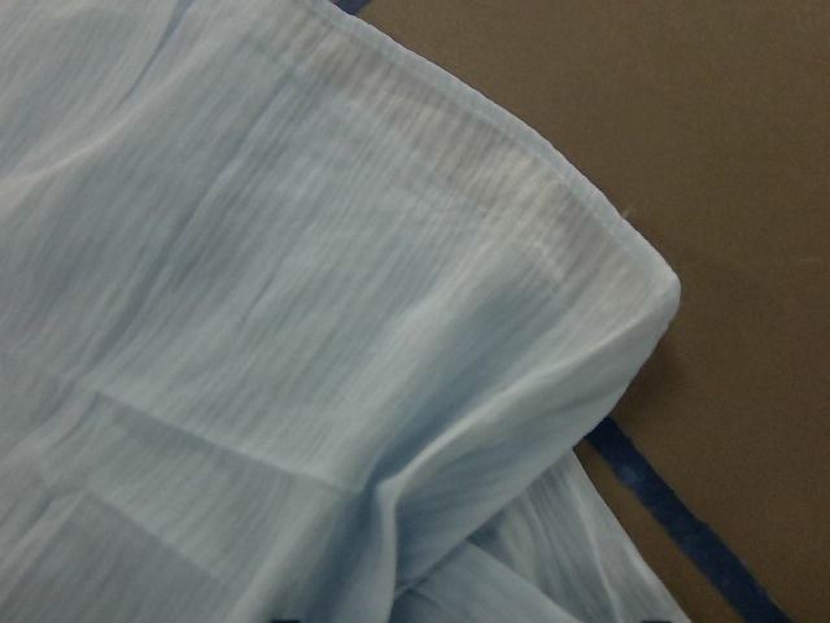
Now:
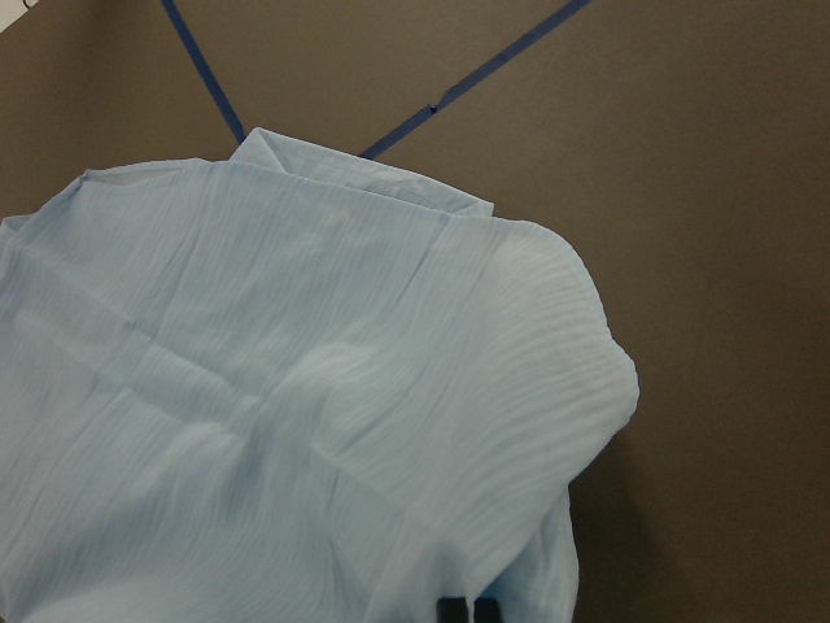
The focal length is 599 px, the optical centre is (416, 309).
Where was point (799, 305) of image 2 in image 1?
out of view
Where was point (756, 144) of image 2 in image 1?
out of view
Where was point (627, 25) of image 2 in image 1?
out of view
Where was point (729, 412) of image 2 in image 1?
out of view
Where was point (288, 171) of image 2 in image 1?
out of view
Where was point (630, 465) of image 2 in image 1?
out of view
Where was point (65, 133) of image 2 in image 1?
out of view
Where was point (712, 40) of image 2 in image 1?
out of view
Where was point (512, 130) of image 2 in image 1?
out of view
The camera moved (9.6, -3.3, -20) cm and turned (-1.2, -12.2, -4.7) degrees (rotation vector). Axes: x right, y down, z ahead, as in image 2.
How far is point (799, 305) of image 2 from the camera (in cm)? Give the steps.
In image 1: out of view, so can't triangulate
Estimated depth ~ 29.9 cm
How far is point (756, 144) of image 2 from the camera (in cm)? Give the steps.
In image 1: out of view, so can't triangulate
Estimated depth ~ 32.6 cm
